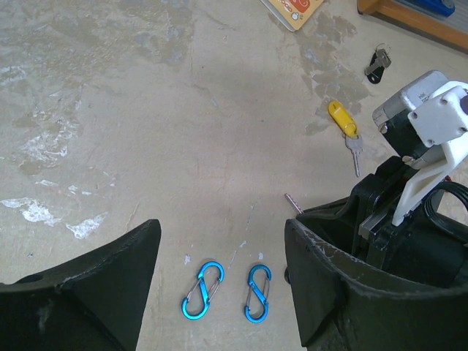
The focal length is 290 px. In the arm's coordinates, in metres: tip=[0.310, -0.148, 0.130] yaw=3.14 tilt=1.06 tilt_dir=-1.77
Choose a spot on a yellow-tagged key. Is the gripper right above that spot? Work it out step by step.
Yellow-tagged key: pixel (337, 111)
Where the gripper would land: (183, 229)
Error right in the image ≈ 0.172 m
Error up in the image ≈ 0.135 m
Image right, in the arm's axes = (cos(yaw), sin(yaw)) = (cos(3.14), sin(3.14)) = (-1.000, 0.002)
Image up, in the arm's axes = (-sin(yaw), cos(yaw)) = (-0.002, -1.000)
Move = error right · image right + error up · image up = 0.172 · (-1.000, 0.002) + 0.135 · (-0.002, -1.000) = (-0.172, -0.135) m
New position = tip + move = (0.310, -0.148) + (-0.172, -0.135) = (0.138, -0.283) m
Length of the move = √((-0.172)² + (-0.135)²) = 0.219 m
Lined up (within 0.02 m)? 0.219 ≥ 0.02, so no
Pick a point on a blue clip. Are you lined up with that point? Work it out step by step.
Blue clip: pixel (207, 295)
Where the gripper would land: (183, 229)
Error right in the image ≈ 0.023 m
Error up in the image ≈ -0.057 m
Image right, in the arm's axes = (cos(yaw), sin(yaw)) = (cos(3.14), sin(3.14)) = (-1.000, 0.002)
Image up, in the arm's axes = (-sin(yaw), cos(yaw)) = (-0.002, -1.000)
Move = error right · image right + error up · image up = 0.023 · (-1.000, 0.002) + (-0.057) · (-0.002, -1.000) = (-0.023, 0.057) m
New position = tip + move = (0.310, -0.148) + (-0.023, 0.057) = (0.287, -0.091) m
Length of the move = √((-0.023)² + 0.057²) = 0.061 m
Lined up (within 0.02 m)? 0.061 ≥ 0.02, so no
